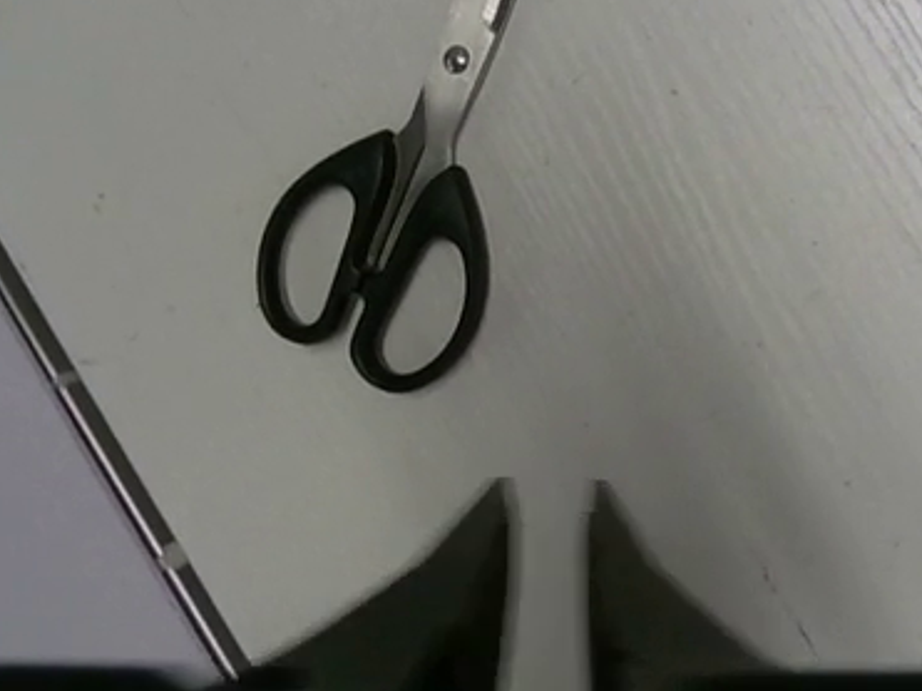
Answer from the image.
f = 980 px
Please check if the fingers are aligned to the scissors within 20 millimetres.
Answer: No
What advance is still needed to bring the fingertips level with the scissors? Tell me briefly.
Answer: Estimated 122 millimetres.
